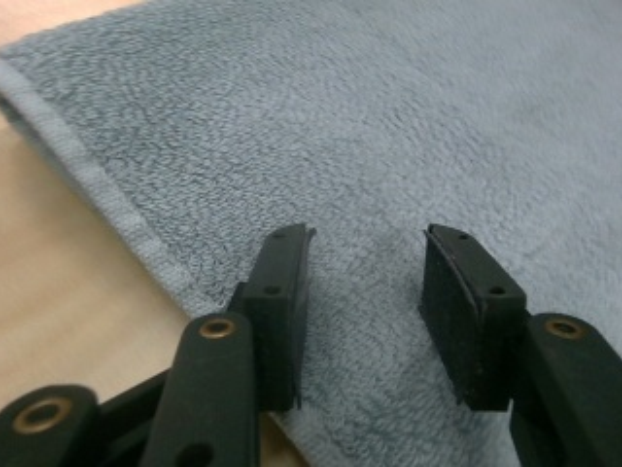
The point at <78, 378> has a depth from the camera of 9.9 cm.
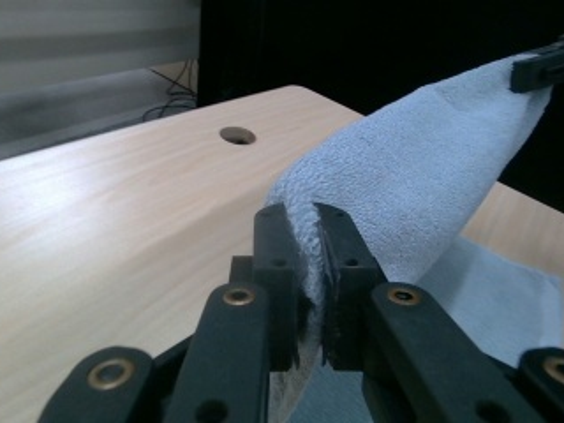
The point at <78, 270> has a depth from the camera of 28.9 cm.
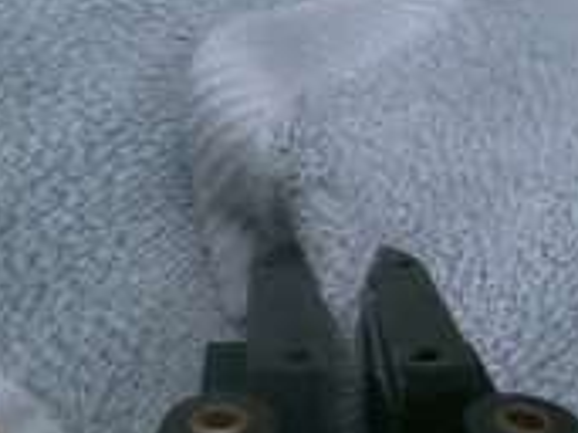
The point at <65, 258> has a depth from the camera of 11.2 cm.
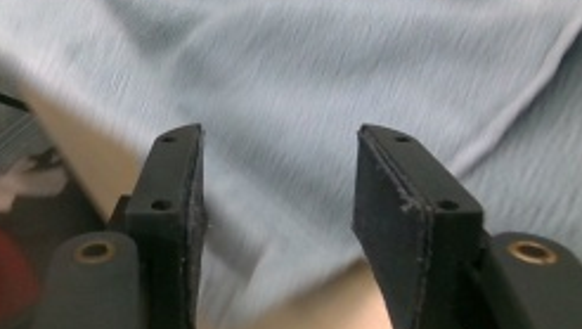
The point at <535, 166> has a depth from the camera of 18.3 cm.
